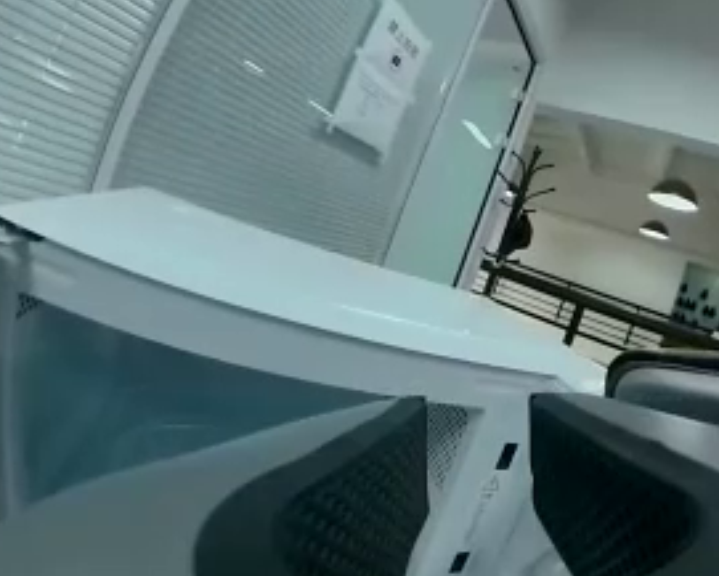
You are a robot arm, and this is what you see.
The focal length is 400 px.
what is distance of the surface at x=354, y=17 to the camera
Roughly 98.3 centimeters from the viewpoint.
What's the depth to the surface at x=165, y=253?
The surface at x=165, y=253 sits about 23.2 centimeters away.
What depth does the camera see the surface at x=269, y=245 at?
I'd estimate 37.8 centimeters.
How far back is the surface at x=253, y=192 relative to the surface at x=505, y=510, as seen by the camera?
It's 74.8 centimeters deeper.
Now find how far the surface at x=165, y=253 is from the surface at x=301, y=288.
Best guess: 8.4 centimeters.
